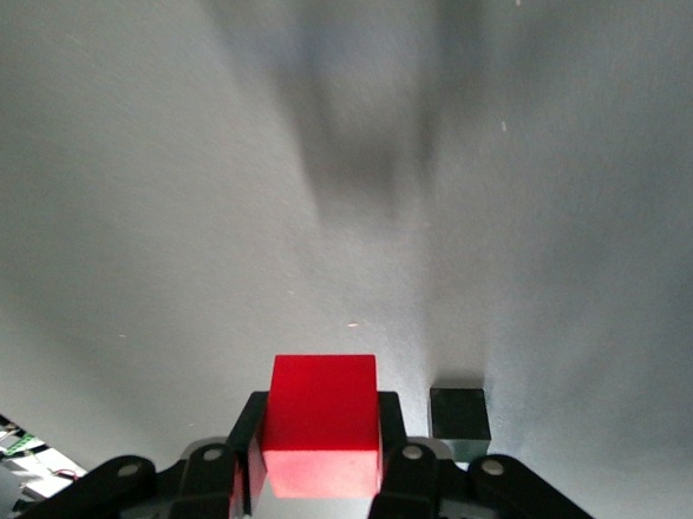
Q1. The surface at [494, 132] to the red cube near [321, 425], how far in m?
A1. 0.120

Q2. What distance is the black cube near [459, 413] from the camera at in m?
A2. 0.285

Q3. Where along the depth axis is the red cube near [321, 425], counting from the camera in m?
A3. 0.141

